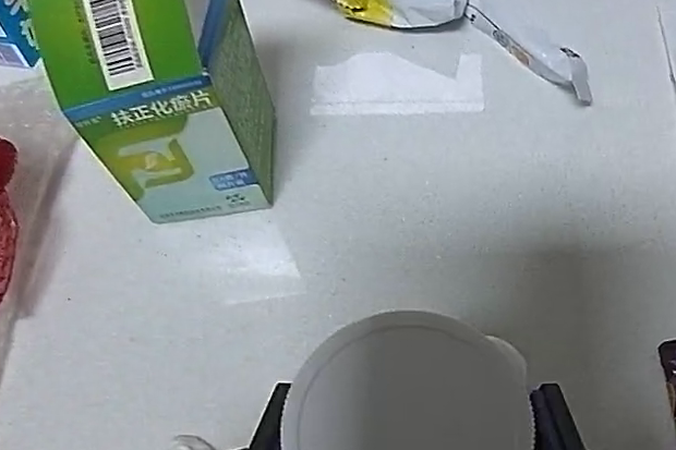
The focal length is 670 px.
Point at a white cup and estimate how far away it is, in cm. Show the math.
Position in the image: (408, 435)
Edges: (281, 434), (533, 434)
Size in the image = 533 - 281 = 252 px
Physical size: about 3.5 cm
Depth = focal length * physical size / size in the image = 670 * 3.5 / 252 = 9.3 cm
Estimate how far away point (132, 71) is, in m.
0.17
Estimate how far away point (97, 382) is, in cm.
20.8
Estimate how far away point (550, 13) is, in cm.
27.7
